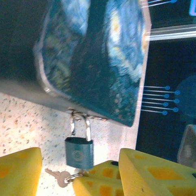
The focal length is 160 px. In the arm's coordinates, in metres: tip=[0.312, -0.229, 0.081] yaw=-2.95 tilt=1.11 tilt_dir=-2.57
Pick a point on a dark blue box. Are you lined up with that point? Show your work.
Dark blue box: pixel (94, 52)
Where the gripper would land if lowered vertically: (4, 134)
Error right in the image: about 0.005 m
Error up in the image: about 0.059 m
Image right, in the arm's axes = (cos(yaw), sin(yaw)) = (cos(-2.95), sin(-2.95)) = (-0.982, -0.190)
Image up, in the arm's axes = (-sin(yaw), cos(yaw)) = (0.190, -0.982)
Move = error right * image right + error up * image up = 0.005 * (-0.982, -0.190) + 0.059 * (0.190, -0.982) = (0.006, -0.059) m
Target = tip + move = (0.312, -0.229) + (0.006, -0.059) = (0.318, -0.288) m
Length of the move = sqrt(0.006^2 + (-0.059)^2) = 0.059 m
Lined up (within 0.02 m)? 0.059 >= 0.02, so no
